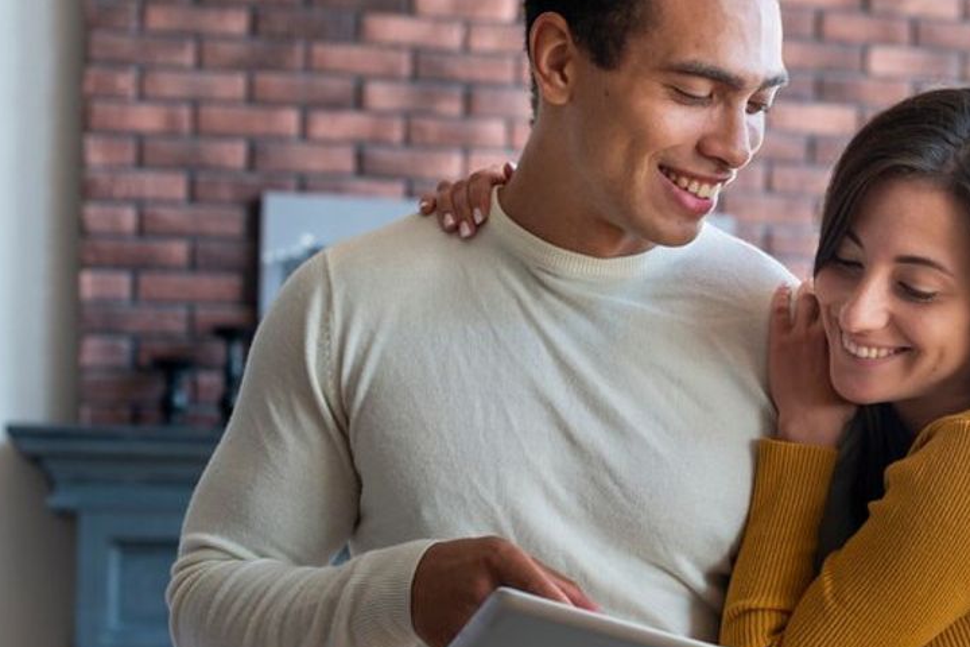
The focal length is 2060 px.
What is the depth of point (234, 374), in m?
4.617
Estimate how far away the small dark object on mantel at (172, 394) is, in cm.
459.0
